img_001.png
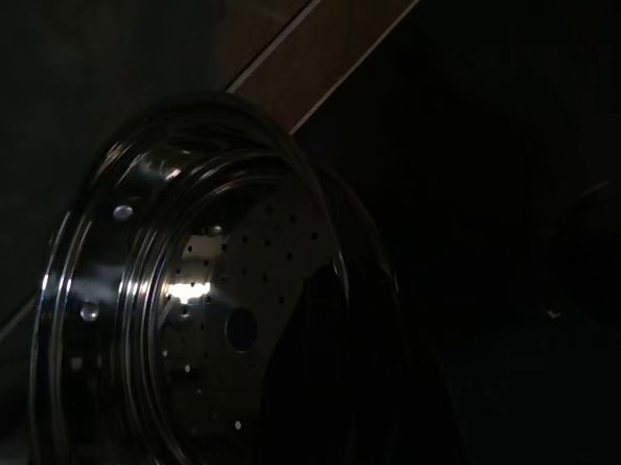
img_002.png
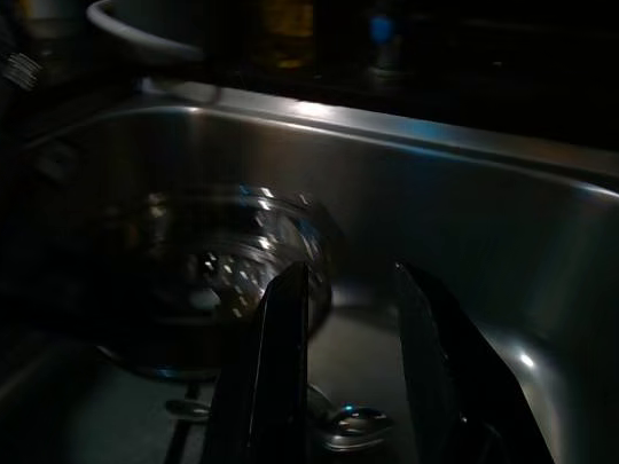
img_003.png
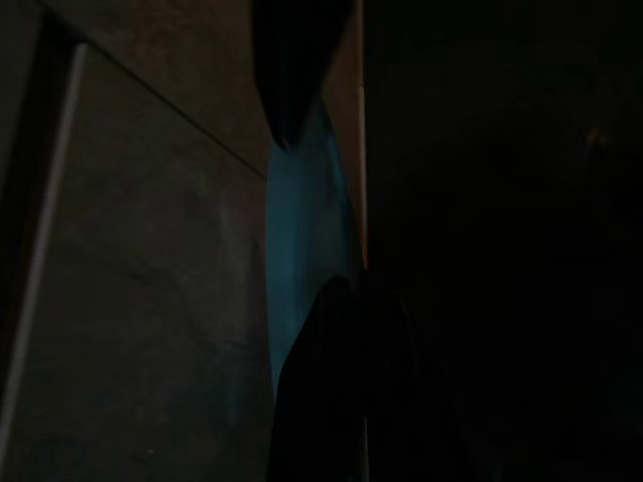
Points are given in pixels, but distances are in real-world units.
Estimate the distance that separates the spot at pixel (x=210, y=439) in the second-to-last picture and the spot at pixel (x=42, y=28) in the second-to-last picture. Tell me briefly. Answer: ~61.3 centimeters
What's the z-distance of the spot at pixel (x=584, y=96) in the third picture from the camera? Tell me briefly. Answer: Roughly 82.4 centimeters.
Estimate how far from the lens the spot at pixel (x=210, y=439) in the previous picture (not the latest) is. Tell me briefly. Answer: Estimated at 6.8 centimeters.
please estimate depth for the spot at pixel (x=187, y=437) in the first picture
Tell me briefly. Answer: Roughly 19.4 centimeters from the viewpoint.
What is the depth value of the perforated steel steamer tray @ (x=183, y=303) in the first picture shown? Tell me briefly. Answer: Approximately 21.2 centimeters.
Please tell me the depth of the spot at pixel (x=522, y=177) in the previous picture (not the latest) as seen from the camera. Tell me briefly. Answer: Estimated at 32.4 centimeters.
